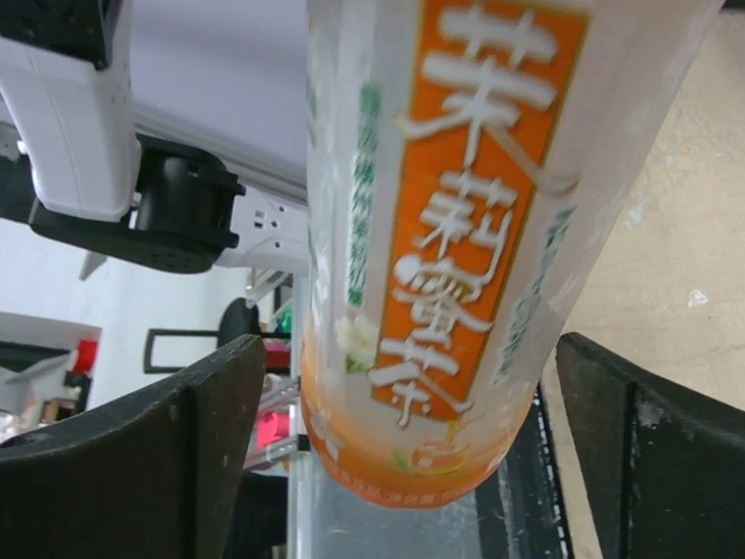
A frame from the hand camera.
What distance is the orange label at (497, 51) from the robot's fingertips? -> 102 millimetres.
